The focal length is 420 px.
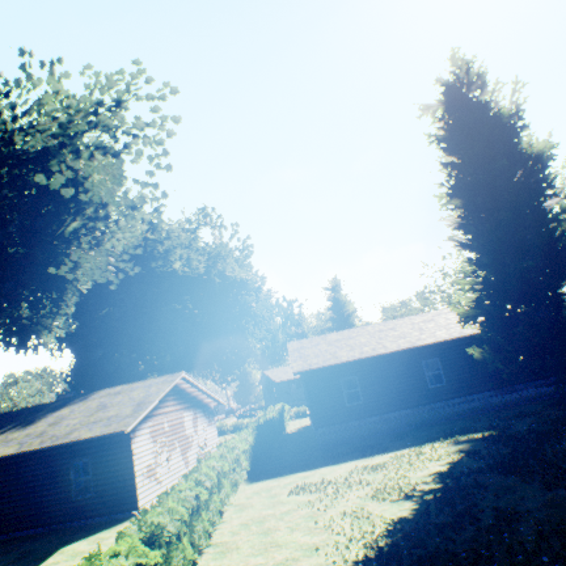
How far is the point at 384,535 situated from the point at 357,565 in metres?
1.39

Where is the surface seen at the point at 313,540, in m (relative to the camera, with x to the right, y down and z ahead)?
(0.80, 6.75, 11.21)

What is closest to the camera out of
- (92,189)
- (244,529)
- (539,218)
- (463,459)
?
(244,529)

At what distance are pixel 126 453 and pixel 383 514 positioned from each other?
1183 centimetres

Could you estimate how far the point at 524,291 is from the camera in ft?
71.9

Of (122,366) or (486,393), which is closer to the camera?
(486,393)

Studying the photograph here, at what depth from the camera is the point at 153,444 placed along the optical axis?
66.8ft

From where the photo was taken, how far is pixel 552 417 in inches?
772

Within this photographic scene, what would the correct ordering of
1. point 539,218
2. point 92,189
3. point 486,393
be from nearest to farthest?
point 92,189 → point 539,218 → point 486,393

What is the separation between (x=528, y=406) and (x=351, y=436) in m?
10.2

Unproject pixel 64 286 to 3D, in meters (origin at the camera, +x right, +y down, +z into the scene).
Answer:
(-9.25, 0.12, 17.77)

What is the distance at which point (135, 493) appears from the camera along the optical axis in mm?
18282

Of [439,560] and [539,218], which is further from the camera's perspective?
[539,218]

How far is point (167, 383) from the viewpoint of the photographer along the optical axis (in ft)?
74.3

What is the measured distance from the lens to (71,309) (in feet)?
64.8

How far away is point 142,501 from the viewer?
18.4m

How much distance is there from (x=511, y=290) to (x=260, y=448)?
1636 centimetres

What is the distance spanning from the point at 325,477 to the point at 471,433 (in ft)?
24.9

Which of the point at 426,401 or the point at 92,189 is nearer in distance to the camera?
the point at 92,189

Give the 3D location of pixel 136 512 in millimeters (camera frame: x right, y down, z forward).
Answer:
(-6192, 9715, 18037)

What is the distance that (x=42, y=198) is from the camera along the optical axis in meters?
17.4

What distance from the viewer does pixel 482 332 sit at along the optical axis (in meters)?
22.3

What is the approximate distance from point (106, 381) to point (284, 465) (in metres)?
24.0
